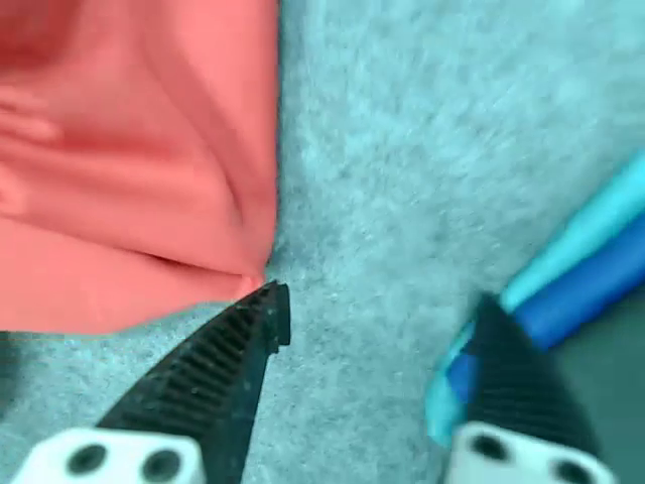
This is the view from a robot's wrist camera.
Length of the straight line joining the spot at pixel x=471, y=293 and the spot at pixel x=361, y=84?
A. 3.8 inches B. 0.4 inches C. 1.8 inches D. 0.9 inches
A
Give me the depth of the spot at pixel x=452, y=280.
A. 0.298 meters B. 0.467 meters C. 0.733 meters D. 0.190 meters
D
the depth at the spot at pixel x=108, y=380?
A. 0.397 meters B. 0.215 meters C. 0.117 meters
B
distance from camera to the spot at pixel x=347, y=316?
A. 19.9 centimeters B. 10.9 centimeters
A
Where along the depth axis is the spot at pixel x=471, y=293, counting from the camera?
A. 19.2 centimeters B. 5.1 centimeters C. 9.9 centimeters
A
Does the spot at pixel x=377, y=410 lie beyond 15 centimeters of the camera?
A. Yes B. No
A
